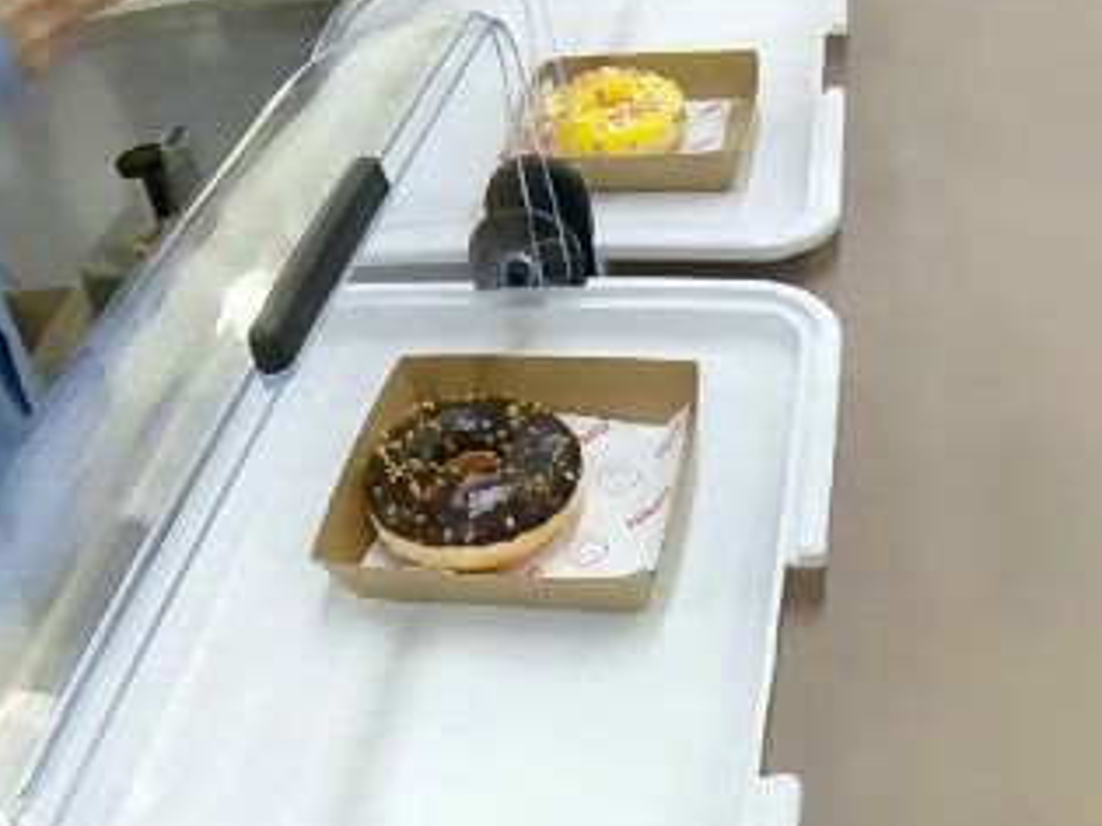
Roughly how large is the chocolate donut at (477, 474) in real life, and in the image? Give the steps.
True size ≈ 9.0 cm
Opposite edges: (365, 483), (578, 483)
Size in the image = 578 - 365 = 213 px
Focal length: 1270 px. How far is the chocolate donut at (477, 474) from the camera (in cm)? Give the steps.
Depth = focal length × true size / size in the image = 1270 × 9.0 / 213 = 53.7 cm
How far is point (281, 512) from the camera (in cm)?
56.5
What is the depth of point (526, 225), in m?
0.592
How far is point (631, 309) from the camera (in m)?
0.600
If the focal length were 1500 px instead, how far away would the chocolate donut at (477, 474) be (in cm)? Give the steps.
Depth = focal length × true size / size in the image = 1500 × 9.0 / 213 = 63.4 cm
